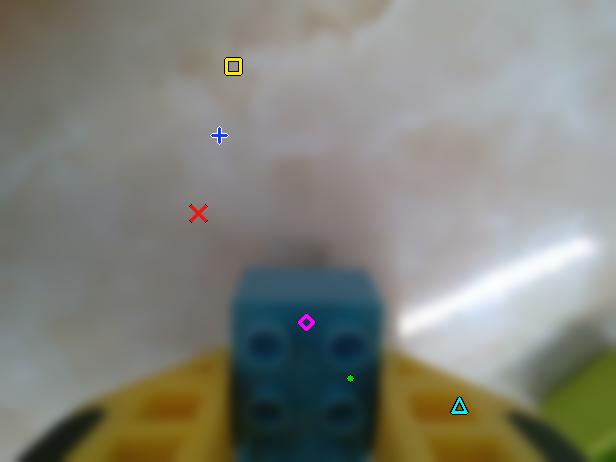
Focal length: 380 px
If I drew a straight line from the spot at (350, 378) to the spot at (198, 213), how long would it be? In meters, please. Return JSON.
{"result_m": 0.060}
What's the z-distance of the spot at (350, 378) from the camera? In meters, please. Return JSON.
{"result_m": 0.080}
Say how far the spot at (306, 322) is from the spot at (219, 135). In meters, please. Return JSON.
{"result_m": 0.056}
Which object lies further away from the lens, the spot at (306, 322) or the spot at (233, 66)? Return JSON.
{"result": "spot at (233, 66)"}
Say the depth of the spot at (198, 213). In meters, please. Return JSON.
{"result_m": 0.106}
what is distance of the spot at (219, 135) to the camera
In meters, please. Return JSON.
{"result_m": 0.102}
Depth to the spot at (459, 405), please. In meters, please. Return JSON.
{"result_m": 0.068}
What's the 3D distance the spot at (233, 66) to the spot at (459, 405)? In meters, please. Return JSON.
{"result_m": 0.094}
